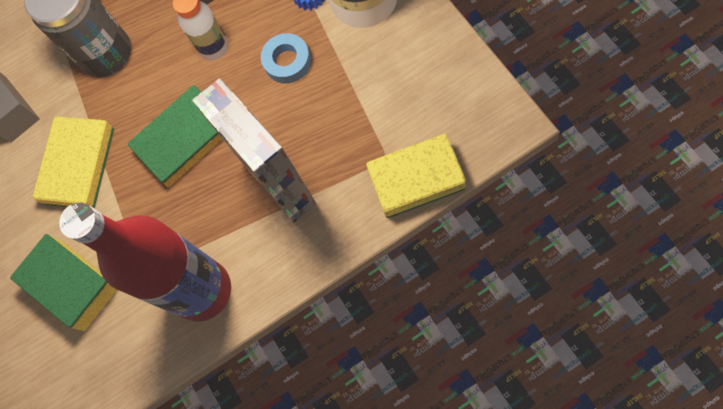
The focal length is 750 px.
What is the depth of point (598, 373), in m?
1.647
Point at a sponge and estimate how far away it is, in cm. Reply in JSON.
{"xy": [63, 283], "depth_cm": 87.1}
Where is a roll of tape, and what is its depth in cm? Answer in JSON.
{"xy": [280, 47], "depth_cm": 95.6}
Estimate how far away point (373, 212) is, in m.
0.889
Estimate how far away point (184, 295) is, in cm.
76.6
